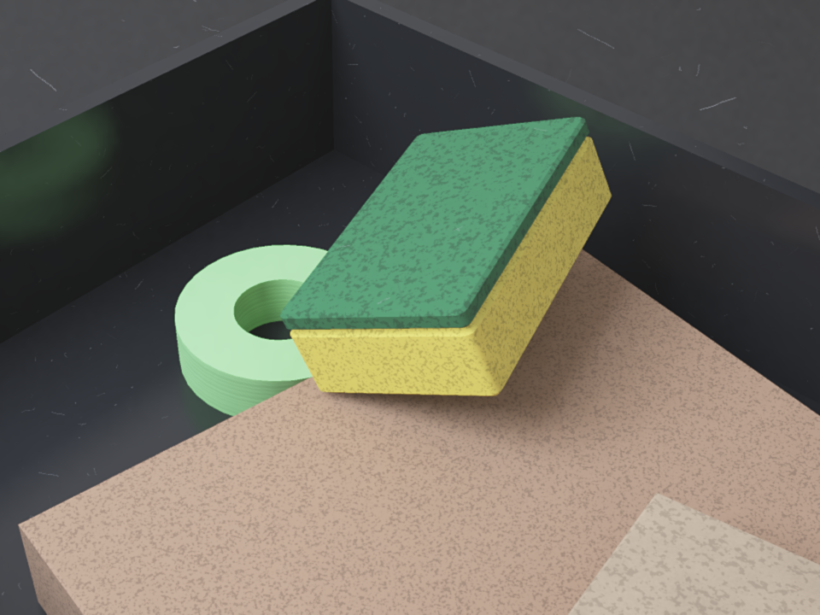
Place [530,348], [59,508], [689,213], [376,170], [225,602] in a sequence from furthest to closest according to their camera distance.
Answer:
[376,170], [689,213], [530,348], [59,508], [225,602]

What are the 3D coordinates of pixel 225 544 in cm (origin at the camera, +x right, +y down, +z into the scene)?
(-4.9, 6.3, 34.5)

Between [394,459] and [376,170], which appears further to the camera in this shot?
[376,170]

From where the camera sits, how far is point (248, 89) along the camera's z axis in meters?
0.495

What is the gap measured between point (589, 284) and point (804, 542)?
117 millimetres

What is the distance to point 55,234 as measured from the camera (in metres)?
0.452

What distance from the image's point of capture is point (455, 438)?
37.7 cm

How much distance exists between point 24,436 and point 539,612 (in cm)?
18.5

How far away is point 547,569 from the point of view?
34.1 centimetres

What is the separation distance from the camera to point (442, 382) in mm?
361

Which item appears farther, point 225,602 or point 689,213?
point 689,213

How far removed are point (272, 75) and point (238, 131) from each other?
0.025m

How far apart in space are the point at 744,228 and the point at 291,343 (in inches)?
6.02

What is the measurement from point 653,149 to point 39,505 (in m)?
0.228

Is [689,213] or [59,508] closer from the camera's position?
[59,508]

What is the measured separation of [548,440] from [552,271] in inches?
1.93

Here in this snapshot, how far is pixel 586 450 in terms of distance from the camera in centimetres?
37.4

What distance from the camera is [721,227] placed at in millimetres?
433

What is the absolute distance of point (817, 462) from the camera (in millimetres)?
373

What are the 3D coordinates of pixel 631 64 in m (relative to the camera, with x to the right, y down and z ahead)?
(0.105, -0.115, 0.620)

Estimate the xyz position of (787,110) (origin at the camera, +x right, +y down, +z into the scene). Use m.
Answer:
(0.171, -0.089, 0.591)

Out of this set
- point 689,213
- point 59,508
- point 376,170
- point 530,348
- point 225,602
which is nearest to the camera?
point 225,602

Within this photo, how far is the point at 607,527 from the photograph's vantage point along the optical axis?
13.89 inches
